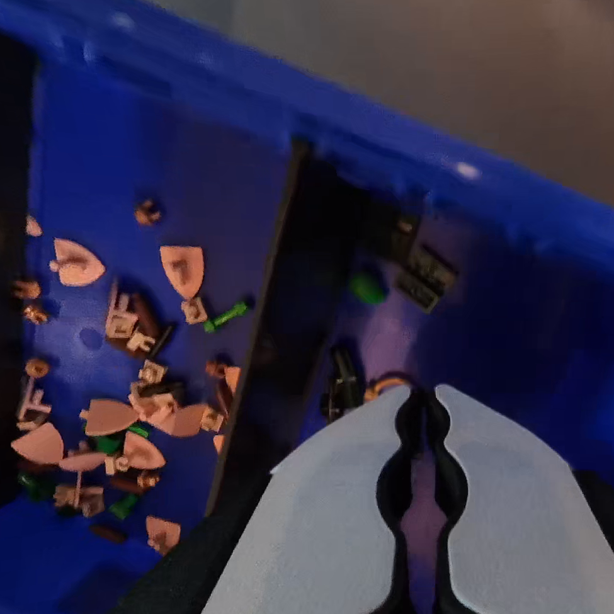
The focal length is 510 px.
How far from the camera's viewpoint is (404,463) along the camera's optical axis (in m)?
0.097

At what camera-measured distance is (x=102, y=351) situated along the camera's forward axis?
8.84 inches

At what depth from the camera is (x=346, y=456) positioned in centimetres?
9.6

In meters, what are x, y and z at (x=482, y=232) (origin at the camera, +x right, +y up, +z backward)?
(0.060, 0.024, -0.171)

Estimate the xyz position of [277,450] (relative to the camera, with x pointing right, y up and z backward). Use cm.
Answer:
(-0.9, -5.1, -17.8)

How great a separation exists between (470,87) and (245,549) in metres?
0.157

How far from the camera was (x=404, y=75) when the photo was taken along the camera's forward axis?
180mm

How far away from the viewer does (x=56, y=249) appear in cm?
22.0

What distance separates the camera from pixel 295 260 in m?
0.139

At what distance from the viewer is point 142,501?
231mm

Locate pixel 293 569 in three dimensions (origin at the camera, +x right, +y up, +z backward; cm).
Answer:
(-0.2, -3.9, -7.2)

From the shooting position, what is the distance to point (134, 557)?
0.752 feet

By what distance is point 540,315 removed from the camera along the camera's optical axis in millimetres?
171
